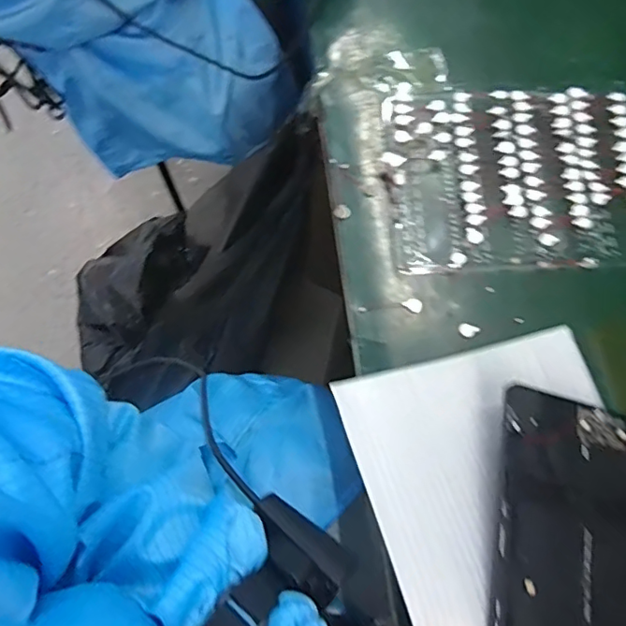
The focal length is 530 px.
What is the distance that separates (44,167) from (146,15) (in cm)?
74.5

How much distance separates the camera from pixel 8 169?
1.226 m

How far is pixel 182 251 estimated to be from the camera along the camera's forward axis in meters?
0.940

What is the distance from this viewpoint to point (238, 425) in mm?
505

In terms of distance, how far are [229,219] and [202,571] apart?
0.473 m

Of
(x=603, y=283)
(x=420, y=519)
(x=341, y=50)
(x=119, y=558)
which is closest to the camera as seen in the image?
(x=119, y=558)

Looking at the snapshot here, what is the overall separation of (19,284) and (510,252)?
1.100 m

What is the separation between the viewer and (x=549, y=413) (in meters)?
0.347

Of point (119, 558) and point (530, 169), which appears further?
point (530, 169)

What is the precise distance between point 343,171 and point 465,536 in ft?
0.939

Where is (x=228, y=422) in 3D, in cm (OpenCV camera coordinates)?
(-7.8, 10.1, 50.1)

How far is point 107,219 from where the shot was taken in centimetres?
120.0

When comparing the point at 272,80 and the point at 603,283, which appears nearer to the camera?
the point at 603,283

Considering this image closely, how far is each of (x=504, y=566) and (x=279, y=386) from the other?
30.8 cm

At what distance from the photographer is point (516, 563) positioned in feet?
1.043

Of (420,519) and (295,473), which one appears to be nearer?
(420,519)

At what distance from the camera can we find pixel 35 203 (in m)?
1.208

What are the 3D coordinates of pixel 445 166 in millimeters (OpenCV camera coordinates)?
(111, -123, 432)

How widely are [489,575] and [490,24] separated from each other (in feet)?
1.502

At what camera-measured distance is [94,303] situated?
967mm

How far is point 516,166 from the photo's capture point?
16.78 inches

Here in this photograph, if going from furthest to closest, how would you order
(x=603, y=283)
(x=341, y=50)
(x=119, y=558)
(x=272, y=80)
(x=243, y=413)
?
(x=272, y=80)
(x=243, y=413)
(x=341, y=50)
(x=603, y=283)
(x=119, y=558)

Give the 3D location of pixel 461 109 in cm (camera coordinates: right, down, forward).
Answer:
(12.8, -17.6, 44.2)
